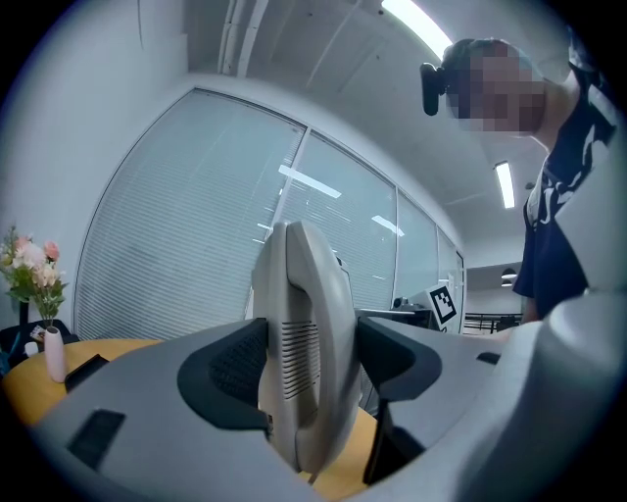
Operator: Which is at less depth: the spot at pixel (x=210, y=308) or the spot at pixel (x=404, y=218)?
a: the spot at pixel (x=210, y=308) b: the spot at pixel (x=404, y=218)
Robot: a
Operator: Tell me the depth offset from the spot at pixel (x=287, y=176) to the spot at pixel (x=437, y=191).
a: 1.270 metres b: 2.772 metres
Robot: a
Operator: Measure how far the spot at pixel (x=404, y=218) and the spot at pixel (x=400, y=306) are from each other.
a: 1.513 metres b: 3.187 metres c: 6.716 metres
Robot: a
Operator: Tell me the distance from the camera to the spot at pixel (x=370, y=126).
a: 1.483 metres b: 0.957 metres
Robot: a
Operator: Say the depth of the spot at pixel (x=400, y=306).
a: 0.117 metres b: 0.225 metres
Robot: b
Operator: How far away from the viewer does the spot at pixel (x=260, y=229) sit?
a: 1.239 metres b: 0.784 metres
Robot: b
